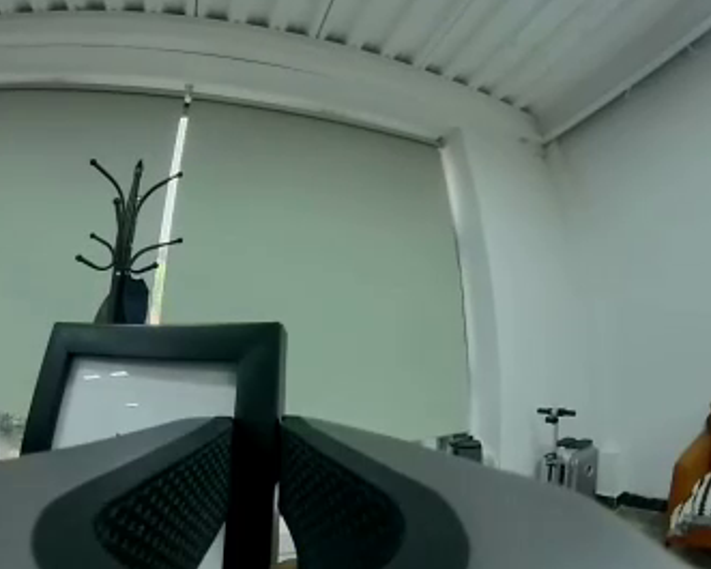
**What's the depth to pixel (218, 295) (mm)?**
It's about 1396 mm away.

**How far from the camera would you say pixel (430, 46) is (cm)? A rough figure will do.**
About 178 cm.

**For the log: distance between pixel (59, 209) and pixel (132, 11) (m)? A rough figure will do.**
Around 1.23 m, point to point.

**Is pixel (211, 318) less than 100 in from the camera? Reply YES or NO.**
YES

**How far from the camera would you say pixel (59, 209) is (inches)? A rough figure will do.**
Somewhere near 43 in.

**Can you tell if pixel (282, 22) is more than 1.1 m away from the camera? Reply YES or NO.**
YES

